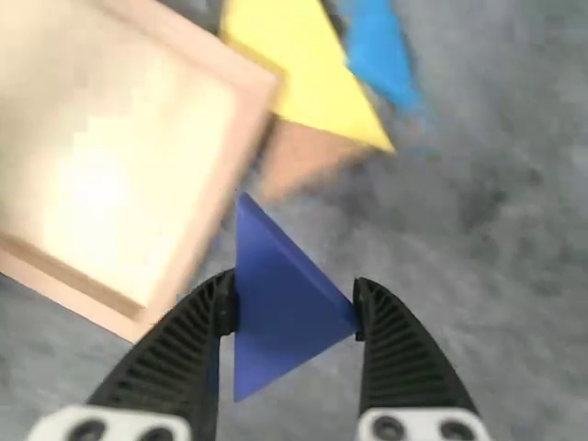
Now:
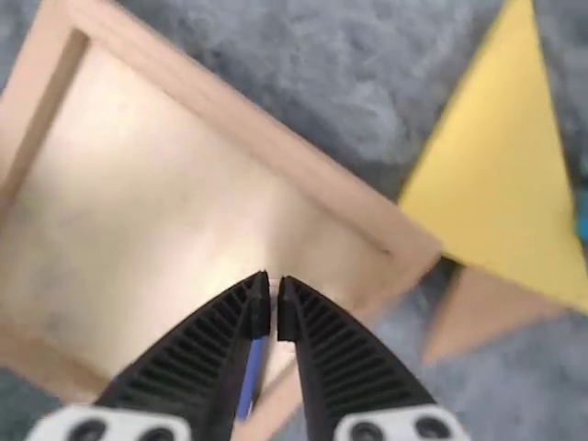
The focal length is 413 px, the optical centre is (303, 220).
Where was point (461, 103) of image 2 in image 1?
out of view
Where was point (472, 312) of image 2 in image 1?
[295, 164]
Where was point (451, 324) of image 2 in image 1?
[280, 175]
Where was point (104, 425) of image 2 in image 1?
on the gripper
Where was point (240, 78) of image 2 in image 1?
out of view
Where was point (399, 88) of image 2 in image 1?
out of view
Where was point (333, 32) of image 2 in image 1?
out of view
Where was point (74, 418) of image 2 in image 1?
on the gripper
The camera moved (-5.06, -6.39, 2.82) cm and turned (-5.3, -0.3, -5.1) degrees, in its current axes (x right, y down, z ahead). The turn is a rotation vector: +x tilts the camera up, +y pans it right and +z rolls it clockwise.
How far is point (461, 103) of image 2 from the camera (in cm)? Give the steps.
In image 1: out of view, so can't triangulate
Depth ≈ 10.9 cm
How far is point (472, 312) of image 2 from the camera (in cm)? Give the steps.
In image 1: (295, 164)
Lens distortion: small
Without the rotation = (295, 164) rotated by (5.3, 0.3, 5.1) degrees = (304, 124)
Disparity in y = 124 − 312 = -188 px
Pixels from centre = 124 − 220 = -96 px
Depth = (focal length × move down − pixels from centre × move ahead) / disparity = (413 × (-6.39) − (-96) × 2.82) / (-188) = (-2639.07 − (-270.72)) / (-188) = -2368.35 / (-188) = 12.6 cm
